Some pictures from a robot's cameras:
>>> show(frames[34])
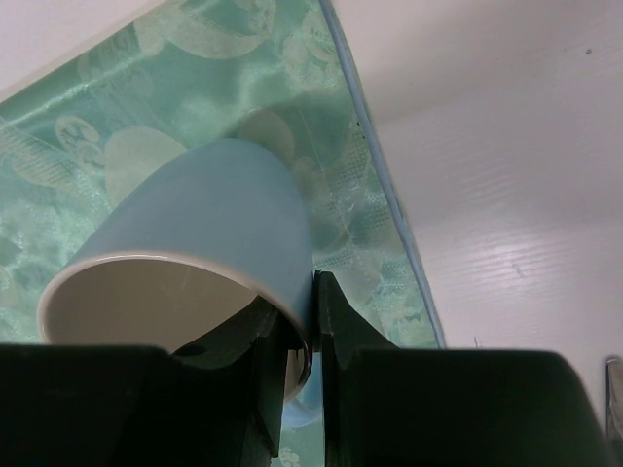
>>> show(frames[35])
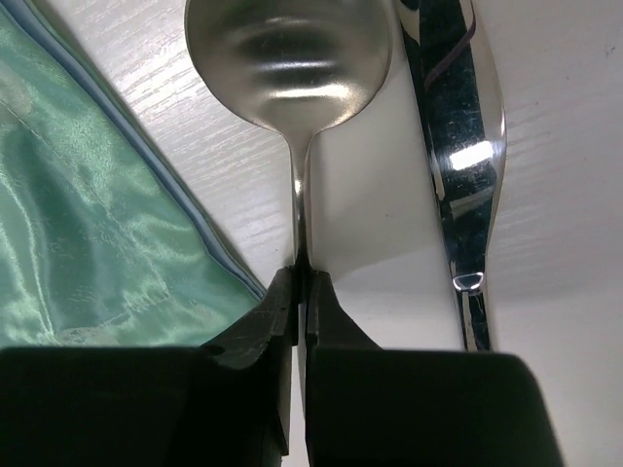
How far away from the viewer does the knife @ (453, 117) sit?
10.7 cm.
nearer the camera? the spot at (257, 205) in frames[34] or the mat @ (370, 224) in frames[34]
The spot at (257, 205) in frames[34].
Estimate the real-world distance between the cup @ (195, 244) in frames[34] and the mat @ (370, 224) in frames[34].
12.8 cm.
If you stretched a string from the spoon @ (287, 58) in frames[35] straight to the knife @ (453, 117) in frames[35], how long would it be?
4.8 cm.
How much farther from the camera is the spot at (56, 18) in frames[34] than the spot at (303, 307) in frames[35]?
9.0 cm.
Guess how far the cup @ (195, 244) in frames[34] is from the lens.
10.1 cm.
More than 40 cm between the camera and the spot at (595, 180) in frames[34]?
No.
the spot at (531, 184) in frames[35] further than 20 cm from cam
No.
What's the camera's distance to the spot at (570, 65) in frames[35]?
9.8 cm.
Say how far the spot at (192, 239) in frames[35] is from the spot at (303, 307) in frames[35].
5.7 cm.
